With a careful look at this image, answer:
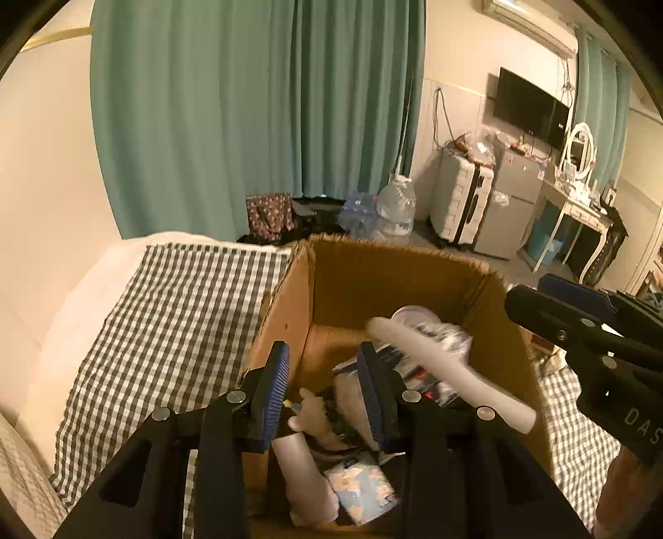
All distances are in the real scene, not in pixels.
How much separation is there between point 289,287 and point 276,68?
165.6cm

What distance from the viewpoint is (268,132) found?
1.372 metres

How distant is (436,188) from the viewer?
1630mm

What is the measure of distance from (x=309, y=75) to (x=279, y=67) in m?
0.273

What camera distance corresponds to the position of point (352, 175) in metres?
1.862

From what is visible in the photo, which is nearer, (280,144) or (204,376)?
(204,376)

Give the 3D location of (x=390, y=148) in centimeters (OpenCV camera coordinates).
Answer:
(51.4, -100.6, 166.0)

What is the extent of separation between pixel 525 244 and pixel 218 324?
2.404m

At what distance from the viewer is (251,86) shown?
0.991m

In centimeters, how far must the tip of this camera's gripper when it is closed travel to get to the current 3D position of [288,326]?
10.1

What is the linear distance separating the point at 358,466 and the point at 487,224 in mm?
1739

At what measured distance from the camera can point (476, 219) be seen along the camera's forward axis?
1433 millimetres

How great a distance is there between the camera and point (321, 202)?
6.747 ft

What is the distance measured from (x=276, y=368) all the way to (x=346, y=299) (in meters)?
0.212

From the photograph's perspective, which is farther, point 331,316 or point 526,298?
point 331,316

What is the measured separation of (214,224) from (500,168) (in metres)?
1.636

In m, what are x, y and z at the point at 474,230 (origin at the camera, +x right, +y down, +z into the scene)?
(1.041, -0.365, 1.487)

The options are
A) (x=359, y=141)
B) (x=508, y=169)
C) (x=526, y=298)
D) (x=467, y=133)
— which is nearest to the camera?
(x=526, y=298)

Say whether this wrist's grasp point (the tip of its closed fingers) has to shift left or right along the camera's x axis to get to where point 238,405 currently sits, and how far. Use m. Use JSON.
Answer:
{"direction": "left", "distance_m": 0.026}

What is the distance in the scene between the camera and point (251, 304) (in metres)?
0.373

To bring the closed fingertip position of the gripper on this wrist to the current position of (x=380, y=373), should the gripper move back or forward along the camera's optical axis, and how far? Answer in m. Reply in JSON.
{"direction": "back", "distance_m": 0.037}

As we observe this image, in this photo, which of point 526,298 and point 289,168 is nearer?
point 526,298

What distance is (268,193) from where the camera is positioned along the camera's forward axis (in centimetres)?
156.3

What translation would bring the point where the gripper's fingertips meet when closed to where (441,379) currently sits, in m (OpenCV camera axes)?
(0.089, 0.035, 0.032)

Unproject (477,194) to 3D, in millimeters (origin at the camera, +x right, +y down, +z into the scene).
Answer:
(983, -563, 1311)

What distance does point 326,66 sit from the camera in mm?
1322

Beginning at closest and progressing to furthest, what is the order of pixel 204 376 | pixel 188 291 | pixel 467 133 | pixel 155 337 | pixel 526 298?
pixel 526 298 < pixel 204 376 < pixel 155 337 < pixel 188 291 < pixel 467 133
